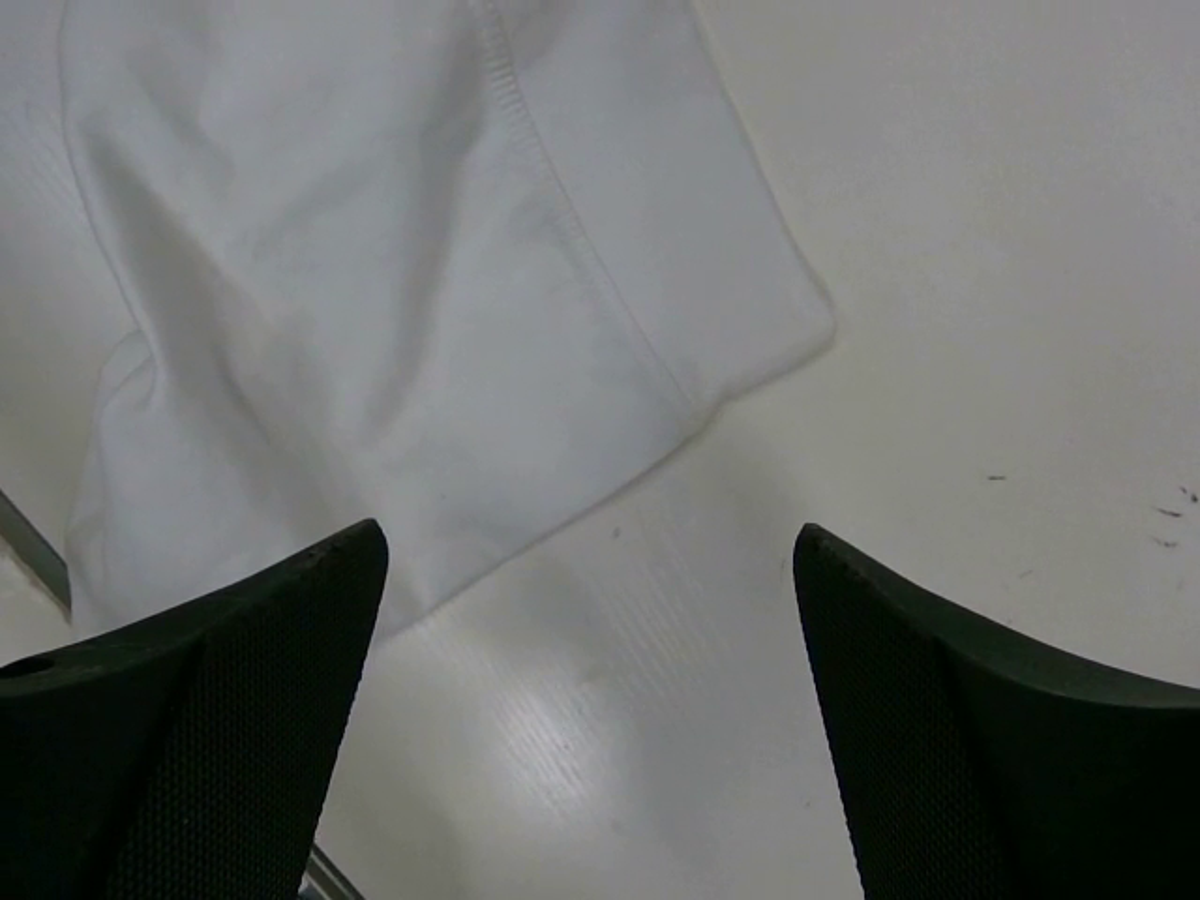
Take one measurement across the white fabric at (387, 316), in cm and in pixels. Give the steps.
Real span ~ 24.4 cm
Edge pixels: (134, 316), (829, 316)
Span in pixels = 829 - 134 = 695 px
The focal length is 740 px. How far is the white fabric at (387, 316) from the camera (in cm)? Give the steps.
Distance = focal length * real span / span in pixels = 740 * 24.4 / 695 = 26.0 cm
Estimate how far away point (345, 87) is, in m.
0.253
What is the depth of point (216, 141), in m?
0.240
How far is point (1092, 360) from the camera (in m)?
0.299
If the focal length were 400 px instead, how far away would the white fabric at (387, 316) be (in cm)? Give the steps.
Distance = focal length * real span / span in pixels = 400 * 24.4 / 695 = 14.0 cm
